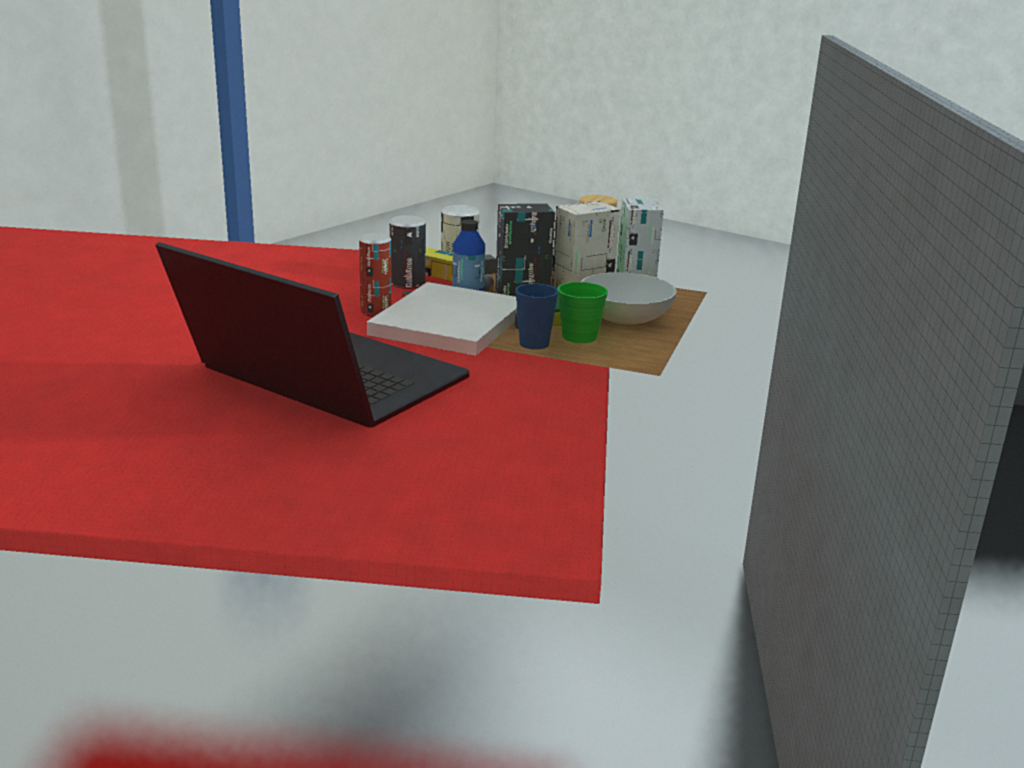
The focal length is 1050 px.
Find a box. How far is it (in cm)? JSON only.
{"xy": [446, 318], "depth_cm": 171.9}
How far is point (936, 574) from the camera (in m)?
1.076
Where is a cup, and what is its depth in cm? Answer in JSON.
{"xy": [535, 314], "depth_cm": 164.4}
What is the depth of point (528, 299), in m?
1.634
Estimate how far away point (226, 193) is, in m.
3.377
